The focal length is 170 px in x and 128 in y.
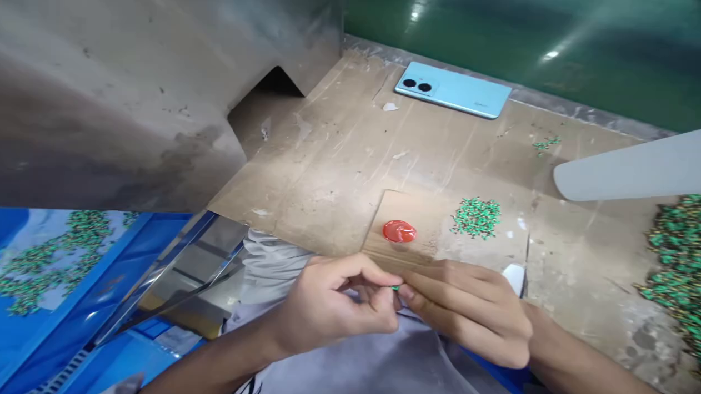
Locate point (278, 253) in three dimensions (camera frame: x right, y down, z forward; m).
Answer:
(-0.134, 0.137, 0.309)

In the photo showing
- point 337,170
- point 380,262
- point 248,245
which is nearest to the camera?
point 380,262

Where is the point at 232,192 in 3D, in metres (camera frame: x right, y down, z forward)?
(-0.168, -0.009, 0.233)

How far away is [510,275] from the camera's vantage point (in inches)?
9.34

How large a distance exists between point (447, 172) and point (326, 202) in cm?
18.3

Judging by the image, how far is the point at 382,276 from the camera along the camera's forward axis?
140 mm

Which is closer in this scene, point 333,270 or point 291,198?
point 333,270

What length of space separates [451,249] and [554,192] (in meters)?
0.183

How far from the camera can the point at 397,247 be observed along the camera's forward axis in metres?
0.230

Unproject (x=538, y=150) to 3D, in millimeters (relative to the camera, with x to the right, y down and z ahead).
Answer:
(272, -91, 276)

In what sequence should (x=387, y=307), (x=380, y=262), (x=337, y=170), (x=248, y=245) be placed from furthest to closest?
(x=248, y=245), (x=337, y=170), (x=380, y=262), (x=387, y=307)

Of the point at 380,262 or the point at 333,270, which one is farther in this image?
the point at 380,262

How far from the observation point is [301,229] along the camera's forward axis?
229mm

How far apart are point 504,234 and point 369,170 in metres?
0.215

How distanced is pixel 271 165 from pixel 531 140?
385mm

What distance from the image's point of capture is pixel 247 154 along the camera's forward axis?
0.246 meters

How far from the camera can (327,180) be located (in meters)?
0.246

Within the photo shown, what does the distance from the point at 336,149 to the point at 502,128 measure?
25.2 cm

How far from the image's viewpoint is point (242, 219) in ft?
0.746

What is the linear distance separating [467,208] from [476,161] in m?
0.094

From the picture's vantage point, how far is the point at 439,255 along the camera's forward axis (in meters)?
0.236

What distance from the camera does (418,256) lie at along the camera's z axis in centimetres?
23.2

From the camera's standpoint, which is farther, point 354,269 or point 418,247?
point 418,247
